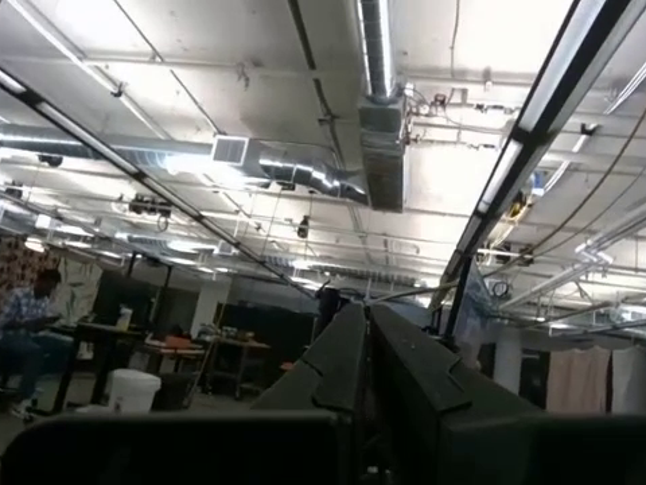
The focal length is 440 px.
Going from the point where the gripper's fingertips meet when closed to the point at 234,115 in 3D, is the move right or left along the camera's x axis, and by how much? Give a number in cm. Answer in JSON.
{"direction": "left", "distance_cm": 77.5}

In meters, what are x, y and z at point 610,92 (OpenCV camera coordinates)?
(1.829, -0.956, 2.737)

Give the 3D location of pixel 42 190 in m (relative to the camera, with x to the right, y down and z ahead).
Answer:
(-3.601, -0.665, 5.597)

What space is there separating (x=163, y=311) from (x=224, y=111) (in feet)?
9.053

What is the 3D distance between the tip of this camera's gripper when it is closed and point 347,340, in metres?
0.027

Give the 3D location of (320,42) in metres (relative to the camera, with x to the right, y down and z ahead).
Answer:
(-0.013, -1.296, 2.829)

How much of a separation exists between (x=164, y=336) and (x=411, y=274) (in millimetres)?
3098

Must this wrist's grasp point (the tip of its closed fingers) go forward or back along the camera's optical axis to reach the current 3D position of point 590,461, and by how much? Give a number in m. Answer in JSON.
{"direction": "back", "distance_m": 0.074}

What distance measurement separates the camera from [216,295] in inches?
220.88

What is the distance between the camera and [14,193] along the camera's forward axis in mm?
5433

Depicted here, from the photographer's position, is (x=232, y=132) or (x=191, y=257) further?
(x=191, y=257)

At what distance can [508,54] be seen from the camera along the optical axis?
2.610 m

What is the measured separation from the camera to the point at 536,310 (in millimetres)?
5187

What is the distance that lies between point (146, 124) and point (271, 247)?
7.192ft

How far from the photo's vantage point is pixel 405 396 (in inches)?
2.86

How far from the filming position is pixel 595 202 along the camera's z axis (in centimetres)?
389.5

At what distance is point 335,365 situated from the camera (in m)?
0.072

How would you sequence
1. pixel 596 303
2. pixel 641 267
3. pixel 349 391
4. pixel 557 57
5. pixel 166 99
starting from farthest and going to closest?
pixel 596 303
pixel 641 267
pixel 166 99
pixel 557 57
pixel 349 391

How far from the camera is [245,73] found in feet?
10.651

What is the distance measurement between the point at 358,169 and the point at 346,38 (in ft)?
5.321

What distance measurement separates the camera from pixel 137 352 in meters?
4.664

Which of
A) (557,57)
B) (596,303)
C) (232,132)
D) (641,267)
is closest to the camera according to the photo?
(557,57)

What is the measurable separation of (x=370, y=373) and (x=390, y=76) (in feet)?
8.952

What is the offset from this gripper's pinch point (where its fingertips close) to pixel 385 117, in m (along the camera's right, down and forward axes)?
(0.406, -0.850, 2.801)

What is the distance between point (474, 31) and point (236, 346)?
432.9cm

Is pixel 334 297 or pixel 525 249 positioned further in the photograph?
pixel 525 249

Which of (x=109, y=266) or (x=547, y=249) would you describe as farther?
(x=109, y=266)
